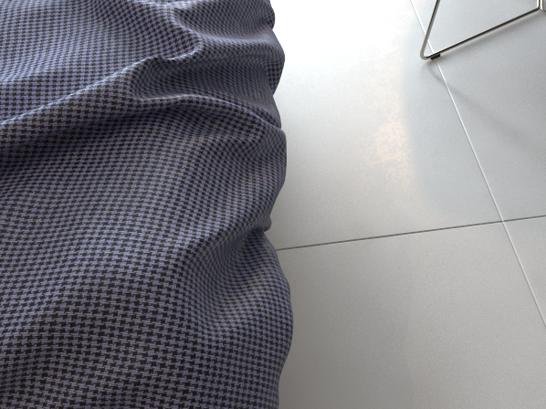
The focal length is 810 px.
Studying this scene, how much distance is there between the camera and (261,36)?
1.52 m

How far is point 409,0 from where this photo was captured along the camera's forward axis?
7.62ft

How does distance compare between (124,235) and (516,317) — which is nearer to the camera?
(124,235)

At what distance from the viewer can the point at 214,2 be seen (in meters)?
1.42

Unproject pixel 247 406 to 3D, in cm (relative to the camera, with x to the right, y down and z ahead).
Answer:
(-3, 26, 109)

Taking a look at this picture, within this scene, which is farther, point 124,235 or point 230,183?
point 230,183

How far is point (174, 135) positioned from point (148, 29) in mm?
231

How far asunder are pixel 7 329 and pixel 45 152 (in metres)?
0.29

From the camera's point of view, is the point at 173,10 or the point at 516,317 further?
the point at 516,317

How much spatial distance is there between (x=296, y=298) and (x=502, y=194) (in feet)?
1.75

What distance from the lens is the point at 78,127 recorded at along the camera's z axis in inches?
48.2

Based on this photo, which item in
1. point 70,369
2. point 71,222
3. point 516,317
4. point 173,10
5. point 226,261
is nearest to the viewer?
point 70,369

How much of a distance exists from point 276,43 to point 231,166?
38cm

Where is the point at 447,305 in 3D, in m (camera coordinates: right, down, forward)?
(0.34, 0.20, 1.60)

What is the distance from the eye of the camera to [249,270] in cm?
123

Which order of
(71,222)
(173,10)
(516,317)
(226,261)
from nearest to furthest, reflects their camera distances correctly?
(71,222), (226,261), (173,10), (516,317)

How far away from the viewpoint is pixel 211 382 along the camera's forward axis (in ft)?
3.42

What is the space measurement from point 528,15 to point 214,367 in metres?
1.62

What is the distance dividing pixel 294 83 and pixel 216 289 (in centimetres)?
104

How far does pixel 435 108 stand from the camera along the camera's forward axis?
6.54ft

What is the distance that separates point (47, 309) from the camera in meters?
1.03

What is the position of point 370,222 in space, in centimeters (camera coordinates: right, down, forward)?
(21, 4, 176)

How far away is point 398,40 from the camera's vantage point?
7.19ft
